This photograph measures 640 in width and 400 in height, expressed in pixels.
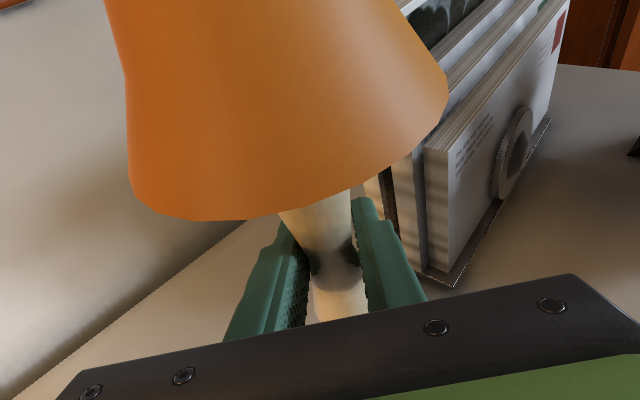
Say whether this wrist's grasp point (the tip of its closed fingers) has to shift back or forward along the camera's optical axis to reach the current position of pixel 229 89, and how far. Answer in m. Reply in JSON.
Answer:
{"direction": "back", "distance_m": 0.117}

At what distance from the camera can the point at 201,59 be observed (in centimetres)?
6.6

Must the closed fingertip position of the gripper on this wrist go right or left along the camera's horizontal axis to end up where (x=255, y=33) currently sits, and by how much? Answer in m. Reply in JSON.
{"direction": "left", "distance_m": 0.018}

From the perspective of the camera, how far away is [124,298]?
0.36 metres

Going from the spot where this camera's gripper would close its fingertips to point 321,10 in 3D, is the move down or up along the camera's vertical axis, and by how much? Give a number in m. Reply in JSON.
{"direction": "up", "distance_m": 0.051}

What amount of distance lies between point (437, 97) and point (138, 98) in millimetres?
71

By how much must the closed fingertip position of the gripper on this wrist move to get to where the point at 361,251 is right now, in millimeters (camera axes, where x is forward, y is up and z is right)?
(-62, -5, 9)

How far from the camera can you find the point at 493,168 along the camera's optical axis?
0.28 meters

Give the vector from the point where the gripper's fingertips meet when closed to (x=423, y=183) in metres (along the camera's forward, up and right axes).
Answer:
(0.042, 0.025, 0.062)

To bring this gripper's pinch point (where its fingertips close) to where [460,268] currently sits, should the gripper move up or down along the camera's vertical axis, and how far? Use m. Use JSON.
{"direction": "down", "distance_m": 0.040}

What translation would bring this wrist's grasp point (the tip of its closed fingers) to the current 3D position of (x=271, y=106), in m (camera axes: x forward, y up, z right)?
(-0.117, 0.032, -0.015)

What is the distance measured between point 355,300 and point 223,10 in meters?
0.13

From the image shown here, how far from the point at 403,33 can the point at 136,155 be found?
0.234 feet

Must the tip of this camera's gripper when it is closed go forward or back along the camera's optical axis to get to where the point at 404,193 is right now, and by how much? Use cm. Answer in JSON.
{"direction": "forward", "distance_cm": 4.3}

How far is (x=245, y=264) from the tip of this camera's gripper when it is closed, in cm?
18.1

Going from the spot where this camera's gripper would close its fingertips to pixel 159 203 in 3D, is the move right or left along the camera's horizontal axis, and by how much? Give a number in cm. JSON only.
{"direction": "left", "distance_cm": 4.4}

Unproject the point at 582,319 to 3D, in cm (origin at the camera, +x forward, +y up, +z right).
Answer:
(5.8, -2.0, 4.4)

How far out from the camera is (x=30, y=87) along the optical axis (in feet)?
0.82

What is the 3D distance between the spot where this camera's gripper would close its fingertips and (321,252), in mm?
48

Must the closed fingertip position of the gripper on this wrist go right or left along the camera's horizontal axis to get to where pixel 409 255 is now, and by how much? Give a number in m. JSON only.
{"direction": "right", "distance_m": 0.065}
